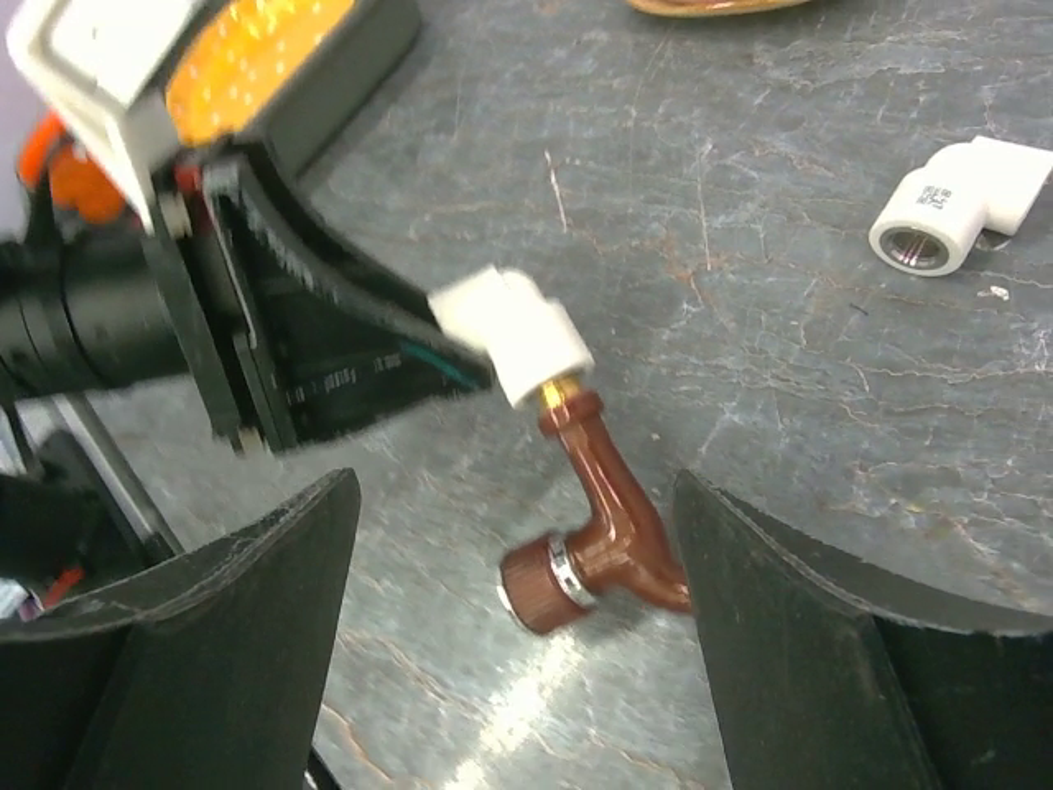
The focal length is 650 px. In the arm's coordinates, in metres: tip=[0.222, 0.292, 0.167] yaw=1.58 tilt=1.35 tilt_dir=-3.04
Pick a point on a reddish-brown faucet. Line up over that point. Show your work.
Reddish-brown faucet: at (553, 576)
Where the gripper would land: (626, 570)
Gap right in the picture ~ -0.027 m
Gap up in the picture ~ 0.000 m
Picture right, in the arm's axes = (cos(yaw), sin(yaw)) = (cos(1.58), sin(1.58)) = (-0.009, 1.000)
Picture up, in the arm's axes = (-sin(yaw), cos(yaw)) = (-1.000, -0.009)
Move = gap right * picture right + gap up * picture up = -0.027 * (-0.009, 1.000) + 0.000 * (-1.000, -0.009) = (0.000, -0.027) m
Goal = tip + move = (0.222, 0.292) + (0.000, -0.027) = (0.222, 0.265) m
Distance to move = sqrt(0.000**2 + (-0.027)**2) = 0.027 m
Lined up before moving (within 0.02 m)? 0.027 >= 0.02, so no
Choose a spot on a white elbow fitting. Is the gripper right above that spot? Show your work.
White elbow fitting: at (978, 185)
Where the gripper would land: (626, 570)
Gap right in the picture ~ 0.152 m
Gap up in the picture ~ 0.141 m
Picture right, in the arm's axes = (cos(yaw), sin(yaw)) = (cos(1.58), sin(1.58)) = (-0.009, 1.000)
Picture up, in the arm's axes = (-sin(yaw), cos(yaw)) = (-1.000, -0.009)
Move = gap right * picture right + gap up * picture up = 0.152 * (-0.009, 1.000) + 0.141 * (-1.000, -0.009) = (-0.142, 0.151) m
Goal = tip + move = (0.222, 0.292) + (-0.142, 0.151) = (0.080, 0.443) m
Distance to move = sqrt((-0.142)**2 + 0.151**2) = 0.207 m
Lined up (within 0.02 m)? 0.207 >= 0.02, so no
